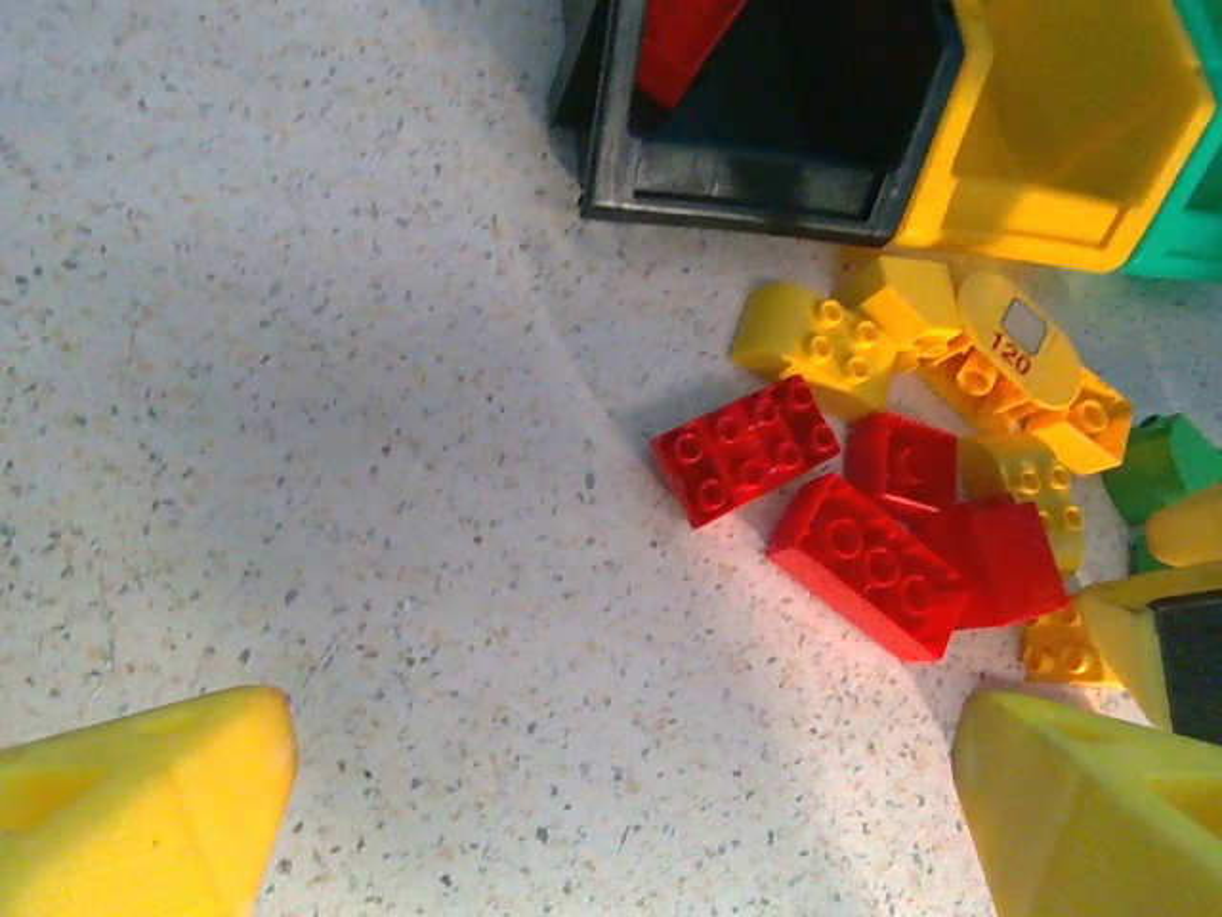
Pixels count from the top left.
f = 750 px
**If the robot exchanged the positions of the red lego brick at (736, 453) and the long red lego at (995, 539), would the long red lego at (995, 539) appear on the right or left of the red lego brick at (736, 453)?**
left

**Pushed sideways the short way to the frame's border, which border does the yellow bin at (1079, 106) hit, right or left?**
right

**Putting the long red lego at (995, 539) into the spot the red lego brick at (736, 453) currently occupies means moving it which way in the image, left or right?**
left

